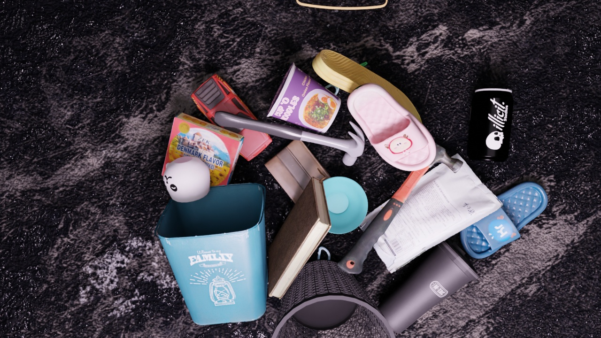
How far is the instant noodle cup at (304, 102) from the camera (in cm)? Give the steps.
Edges: (278, 89), (336, 116)
Physical size parallel to the image plane ~ 13.1 cm
Size in the image = sqrt((336 - 278)**2 + (116 - 89)**2) = 64 px
Focal length ~ 430 px
Distance from the camera = focal length * physical size / size in the image = 430 * 13.1 / 64 = 88.0 cm
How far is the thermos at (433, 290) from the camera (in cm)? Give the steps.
Edges: (381, 313), (463, 256)
Physical size parallel to the image plane ~ 21.2 cm
Size in the image = sqrt((463 - 381)**2 + (313 - 256)**2) = 100 px
Distance from the camera = focal length * physical size / size in the image = 430 * 21.2 / 100 = 91.2 cm
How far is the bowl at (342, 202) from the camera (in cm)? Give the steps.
Edges: (343, 176), (343, 234)
Physical size parallel to the image plane ~ 12.4 cm
Size in the image = 234 - 176 = 58 px
Distance from the camera = focal length * physical size / size in the image = 430 * 12.4 / 58 = 91.9 cm
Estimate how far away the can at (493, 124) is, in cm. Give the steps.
Edges: (493, 88), (487, 160)
Physical size parallel to the image plane ~ 15.2 cm
Size in the image = sqrt((493 - 487)**2 + (160 - 88)**2) = 72 px
Distance from the camera = focal length * physical size / size in the image = 430 * 15.2 / 72 = 90.8 cm
